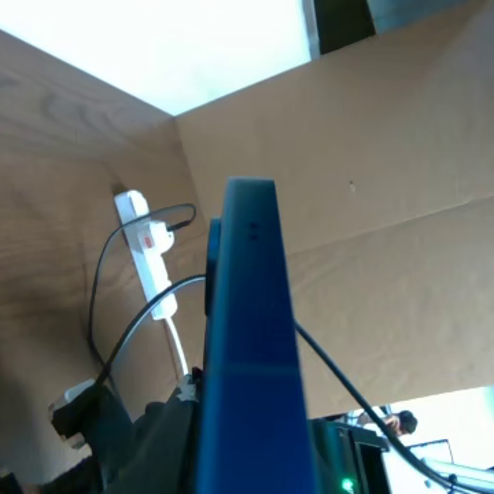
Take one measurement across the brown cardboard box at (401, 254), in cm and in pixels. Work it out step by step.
True span ≈ 79.6 cm
Edge pixels: (343, 49), (440, 391)
Span in pixels = √((440 - 343)² + (391 - 49)²) = 355 px
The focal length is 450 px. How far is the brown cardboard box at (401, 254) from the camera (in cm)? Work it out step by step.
Depth = focal length × true span / span in pixels = 450 × 79.6 / 355 = 100.9 cm
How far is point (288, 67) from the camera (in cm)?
100.8
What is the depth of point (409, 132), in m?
0.962
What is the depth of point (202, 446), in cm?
6.1
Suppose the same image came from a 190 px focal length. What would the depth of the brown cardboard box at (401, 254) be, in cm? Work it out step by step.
Depth = focal length × true span / span in pixels = 190 × 79.6 / 355 = 42.6 cm
